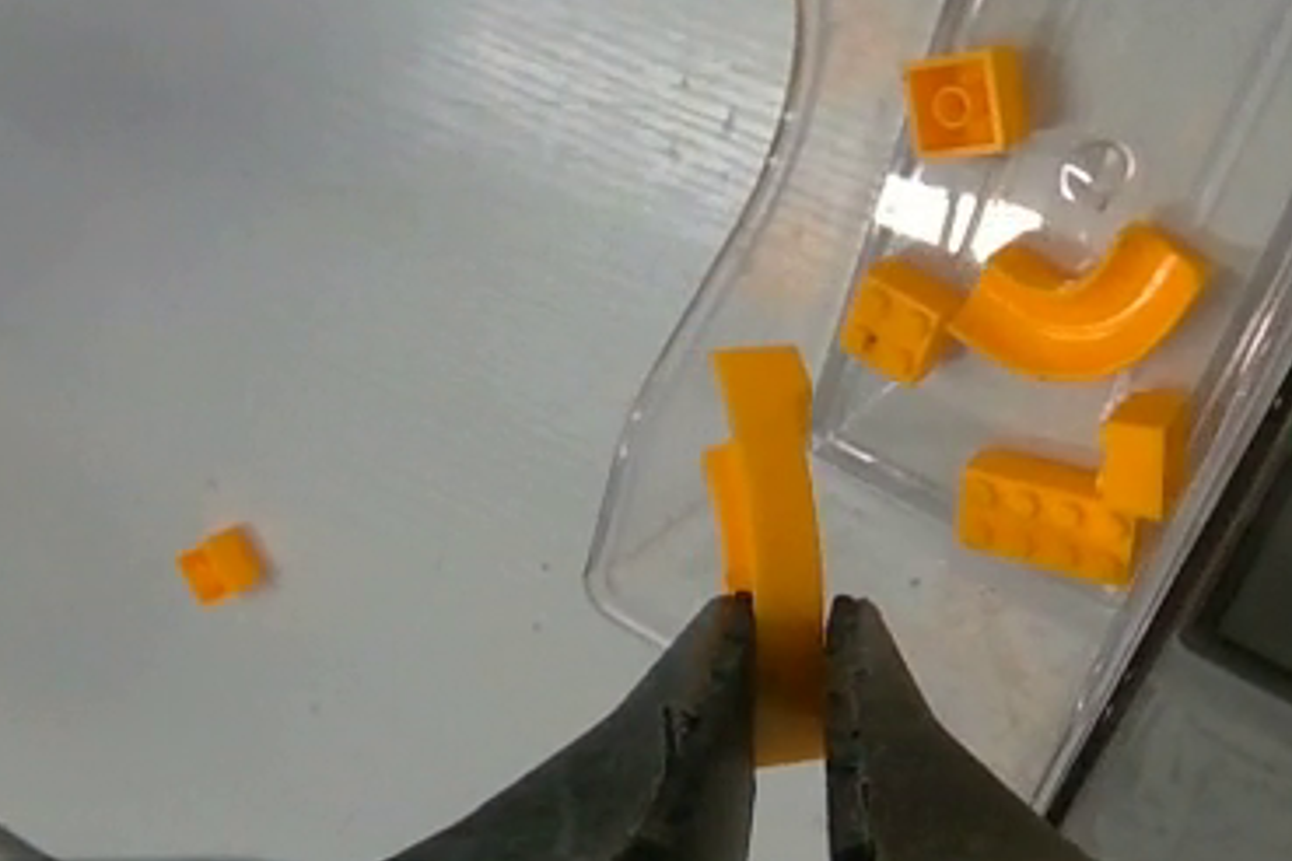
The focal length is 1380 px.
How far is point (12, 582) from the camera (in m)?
0.415
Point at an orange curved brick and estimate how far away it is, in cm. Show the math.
Position in the image: (768, 484)
Edge pixels: (750, 347), (781, 763)
Size in the image = sqrt((781 - 750)**2 + (763 - 347)**2) = 417 px
True size ~ 4.4 cm
Distance from the camera = focal length * true size / size in the image = 1380 * 4.4 / 417 = 14.6 cm
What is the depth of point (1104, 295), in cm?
22.2
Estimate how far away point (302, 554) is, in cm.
35.0
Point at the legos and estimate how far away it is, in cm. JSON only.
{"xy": [1076, 302], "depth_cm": 22.5}
